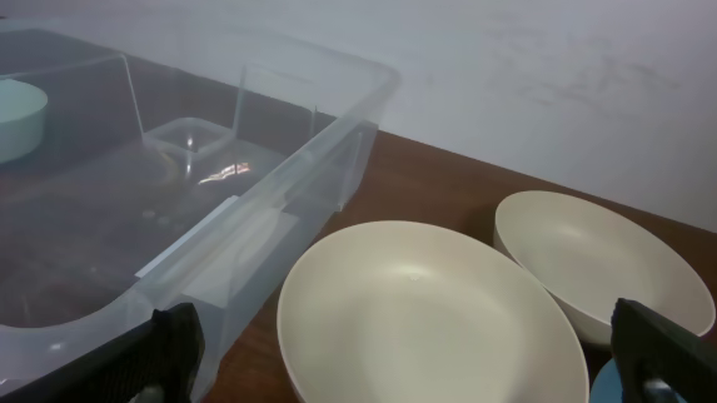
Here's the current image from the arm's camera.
[INFO] the container at (190, 173) along-axis offset from the gripper tips (mm): 310
[INFO] lateral correction for the container at (190, 173) (mm; count right as positive): -216
